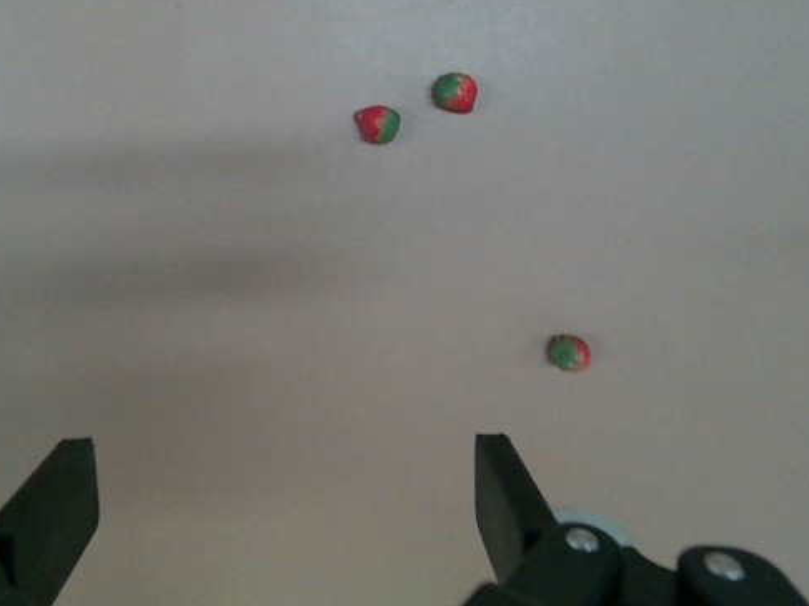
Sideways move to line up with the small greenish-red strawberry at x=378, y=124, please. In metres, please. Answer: right by 0.054 metres
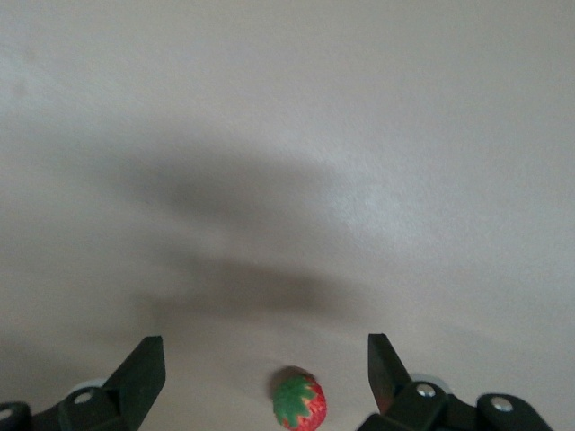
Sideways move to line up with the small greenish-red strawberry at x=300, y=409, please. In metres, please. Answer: right by 0.017 metres
